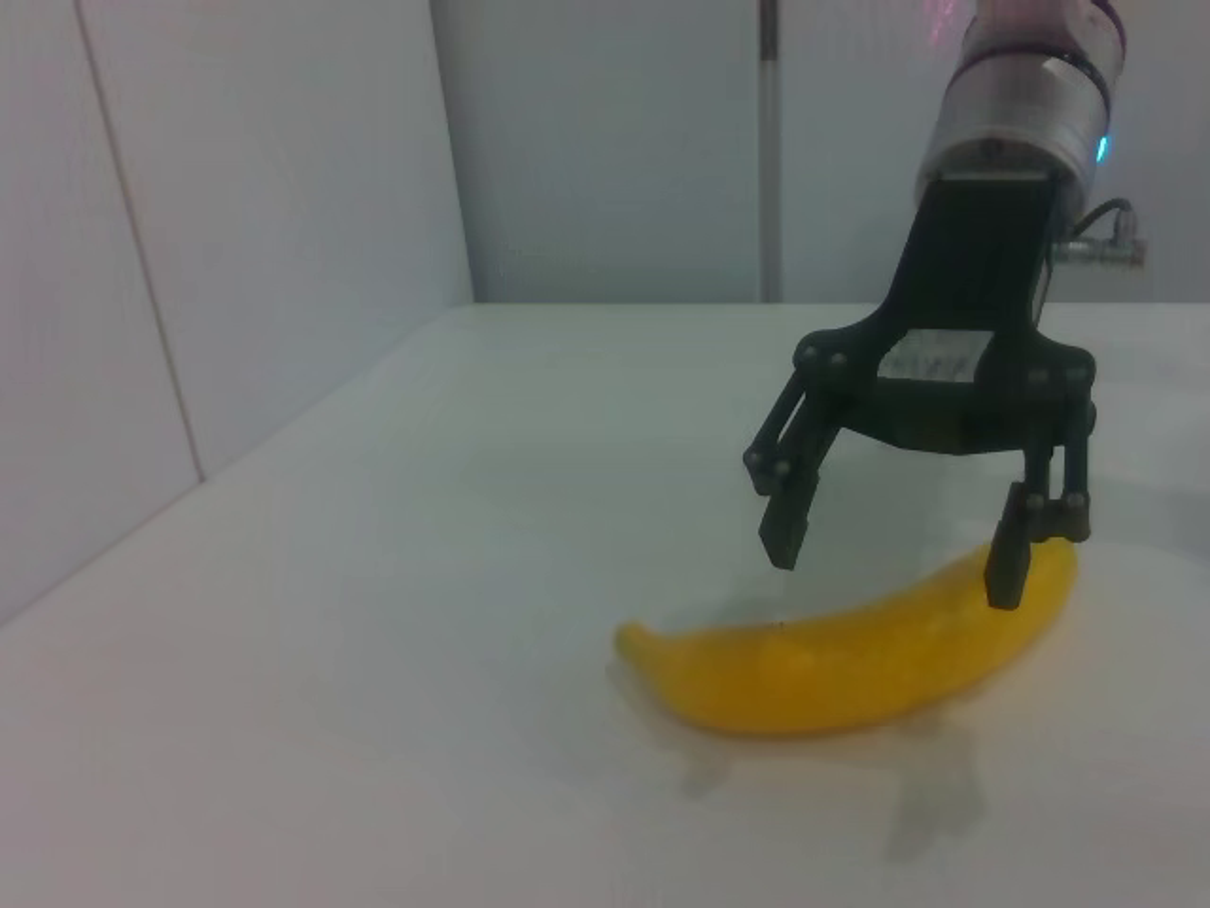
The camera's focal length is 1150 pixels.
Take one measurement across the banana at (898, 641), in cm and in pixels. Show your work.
Real size ≈ 15.8 cm
Endpoints: (655, 694), (1061, 607)
Size in the image = √((1061 - 655)² + (694 - 607)²) = 415 px
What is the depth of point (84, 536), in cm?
55.2
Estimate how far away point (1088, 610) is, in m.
0.441
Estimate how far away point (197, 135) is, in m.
0.609
